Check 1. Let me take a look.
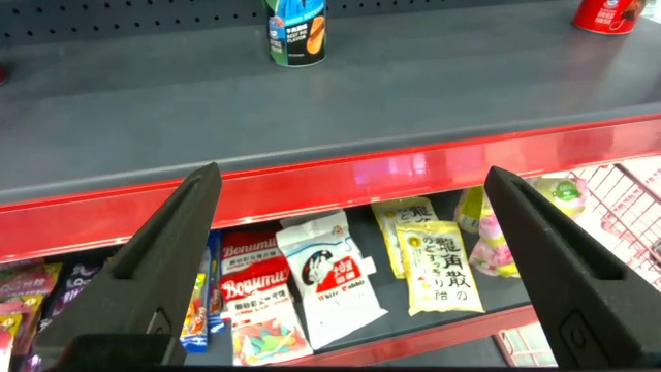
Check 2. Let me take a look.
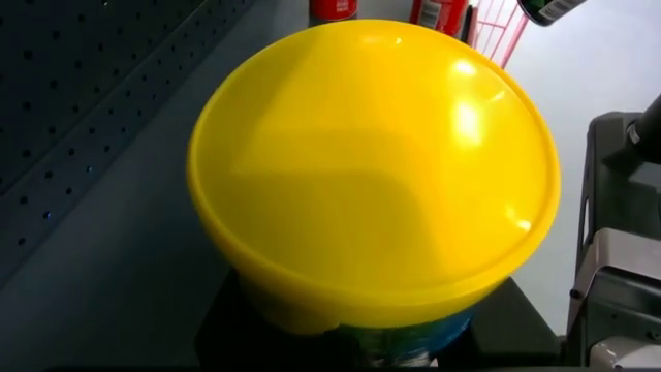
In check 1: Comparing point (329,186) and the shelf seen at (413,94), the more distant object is the shelf seen at (413,94).
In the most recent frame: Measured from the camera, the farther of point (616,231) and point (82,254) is point (616,231).
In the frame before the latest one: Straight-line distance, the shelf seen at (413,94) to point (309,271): 39 centimeters.
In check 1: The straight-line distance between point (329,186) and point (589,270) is 19 centimeters.
